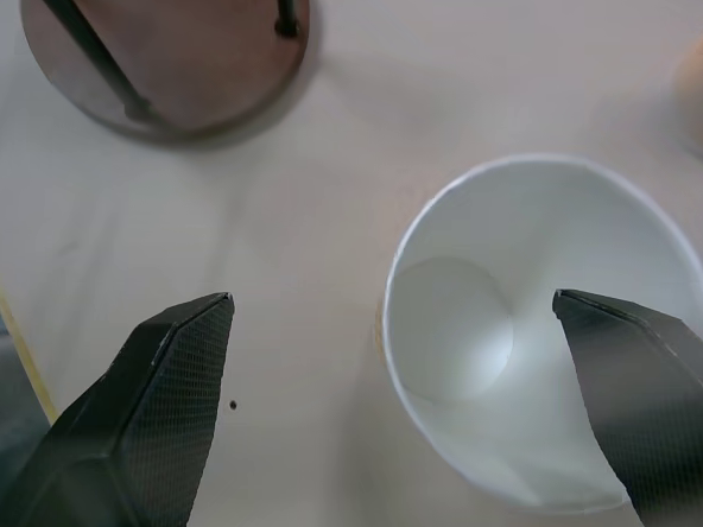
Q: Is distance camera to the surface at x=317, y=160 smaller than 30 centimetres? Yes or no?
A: Yes
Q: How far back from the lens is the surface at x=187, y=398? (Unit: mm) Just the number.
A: 75
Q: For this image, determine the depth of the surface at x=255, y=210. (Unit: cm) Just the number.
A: 18.4
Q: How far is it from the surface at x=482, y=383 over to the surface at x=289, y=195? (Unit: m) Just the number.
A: 0.105
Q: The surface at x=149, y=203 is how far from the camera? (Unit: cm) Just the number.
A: 17.9
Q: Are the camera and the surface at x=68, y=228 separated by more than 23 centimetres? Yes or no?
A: No
